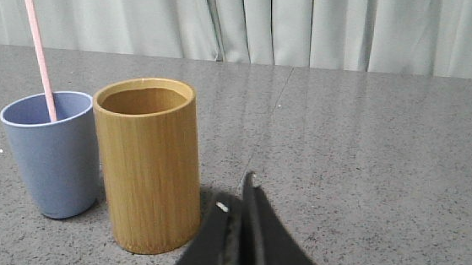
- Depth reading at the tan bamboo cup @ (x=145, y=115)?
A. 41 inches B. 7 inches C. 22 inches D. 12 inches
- D
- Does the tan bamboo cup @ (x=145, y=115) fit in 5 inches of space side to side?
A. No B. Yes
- B
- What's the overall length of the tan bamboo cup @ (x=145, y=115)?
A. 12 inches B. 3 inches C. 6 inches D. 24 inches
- C
